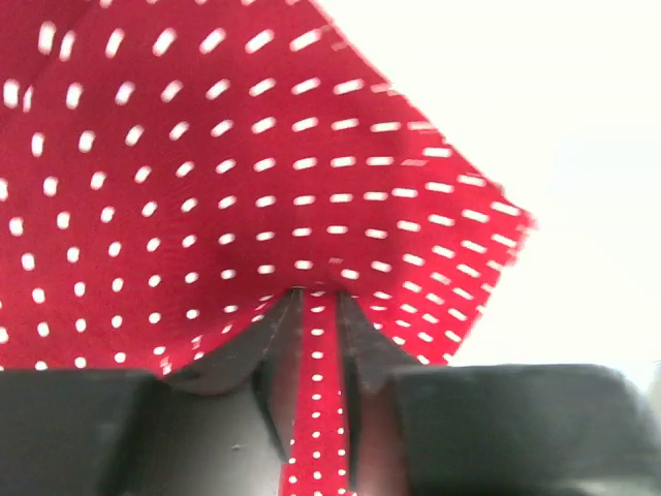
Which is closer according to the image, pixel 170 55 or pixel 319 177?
pixel 170 55

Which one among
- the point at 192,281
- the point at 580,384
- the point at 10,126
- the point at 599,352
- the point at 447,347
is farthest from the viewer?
the point at 599,352

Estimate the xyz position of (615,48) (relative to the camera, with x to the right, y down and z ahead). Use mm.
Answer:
(117, -85, 166)

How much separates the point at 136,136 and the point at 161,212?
2.4 cm

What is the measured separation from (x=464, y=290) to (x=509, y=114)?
2.94 inches

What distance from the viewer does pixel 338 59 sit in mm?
120

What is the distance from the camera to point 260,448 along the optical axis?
0.075 metres

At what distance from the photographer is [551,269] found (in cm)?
20.5

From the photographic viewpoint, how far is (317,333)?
0.512 ft

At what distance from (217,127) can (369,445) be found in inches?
3.95

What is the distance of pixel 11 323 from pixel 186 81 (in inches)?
3.85

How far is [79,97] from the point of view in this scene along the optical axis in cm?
11.0

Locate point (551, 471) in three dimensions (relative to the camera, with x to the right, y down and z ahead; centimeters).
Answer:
(1.6, 1.6, 2.9)

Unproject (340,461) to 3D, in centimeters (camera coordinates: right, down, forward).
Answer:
(0.3, 9.6, 18.7)

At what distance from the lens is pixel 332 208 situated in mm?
139

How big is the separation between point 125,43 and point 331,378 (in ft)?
0.440

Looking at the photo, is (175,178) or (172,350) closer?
(175,178)

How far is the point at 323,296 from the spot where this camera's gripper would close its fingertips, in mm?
4

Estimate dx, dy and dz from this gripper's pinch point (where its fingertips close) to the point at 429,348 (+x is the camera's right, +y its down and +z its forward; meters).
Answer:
(0.047, 0.024, 0.022)

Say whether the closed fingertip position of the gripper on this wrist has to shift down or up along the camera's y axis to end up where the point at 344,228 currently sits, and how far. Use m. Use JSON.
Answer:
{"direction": "up", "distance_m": 0.025}

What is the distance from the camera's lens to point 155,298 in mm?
142

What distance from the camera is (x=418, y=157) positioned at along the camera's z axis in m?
0.137

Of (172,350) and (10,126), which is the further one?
(172,350)

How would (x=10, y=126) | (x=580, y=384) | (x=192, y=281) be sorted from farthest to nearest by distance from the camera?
(x=192, y=281) → (x=10, y=126) → (x=580, y=384)

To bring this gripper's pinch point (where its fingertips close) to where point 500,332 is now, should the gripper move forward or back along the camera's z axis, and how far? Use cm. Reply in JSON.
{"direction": "forward", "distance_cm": 6.0}

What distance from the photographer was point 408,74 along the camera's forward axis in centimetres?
14.4

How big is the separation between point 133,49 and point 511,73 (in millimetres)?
135
